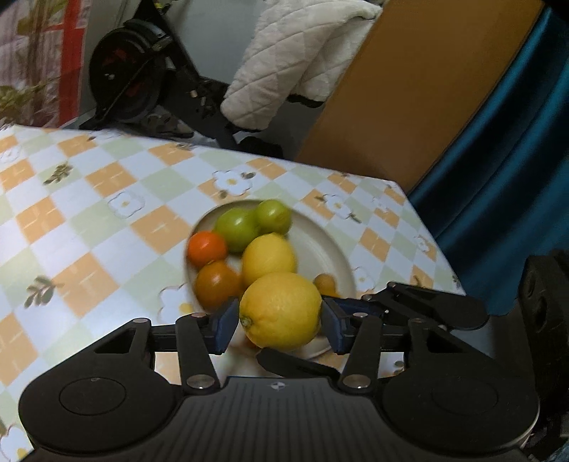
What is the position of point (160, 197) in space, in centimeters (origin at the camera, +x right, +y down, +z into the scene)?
(-14.7, -5.4, 30.5)

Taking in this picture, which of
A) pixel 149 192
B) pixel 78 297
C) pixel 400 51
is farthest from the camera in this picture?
pixel 400 51

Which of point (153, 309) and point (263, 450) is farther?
point (153, 309)

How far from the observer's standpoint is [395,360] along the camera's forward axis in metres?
0.29

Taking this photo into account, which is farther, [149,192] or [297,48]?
[297,48]

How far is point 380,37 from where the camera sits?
41.0 cm

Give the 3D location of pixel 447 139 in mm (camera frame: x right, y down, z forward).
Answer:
(418, -251, 527)

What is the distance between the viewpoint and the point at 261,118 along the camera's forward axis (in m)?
0.73

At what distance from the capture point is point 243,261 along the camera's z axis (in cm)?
24.9

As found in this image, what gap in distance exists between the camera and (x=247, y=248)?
25.3 cm

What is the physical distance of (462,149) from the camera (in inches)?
20.04

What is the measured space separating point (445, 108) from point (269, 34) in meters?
0.50

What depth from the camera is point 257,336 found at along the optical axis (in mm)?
156

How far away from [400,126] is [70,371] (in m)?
0.68

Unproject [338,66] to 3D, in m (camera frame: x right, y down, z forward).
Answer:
(0.171, -0.500, 0.632)

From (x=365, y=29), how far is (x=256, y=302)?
819 mm

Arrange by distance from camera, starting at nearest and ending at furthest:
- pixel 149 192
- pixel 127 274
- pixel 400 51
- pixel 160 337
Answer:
pixel 160 337, pixel 127 274, pixel 149 192, pixel 400 51

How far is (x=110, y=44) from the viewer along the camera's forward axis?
2.386 feet

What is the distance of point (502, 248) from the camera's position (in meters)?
0.46

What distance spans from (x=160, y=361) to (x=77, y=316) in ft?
0.29

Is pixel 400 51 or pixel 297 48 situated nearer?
pixel 400 51

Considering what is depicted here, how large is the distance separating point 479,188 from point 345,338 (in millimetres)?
621

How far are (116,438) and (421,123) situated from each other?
691 mm
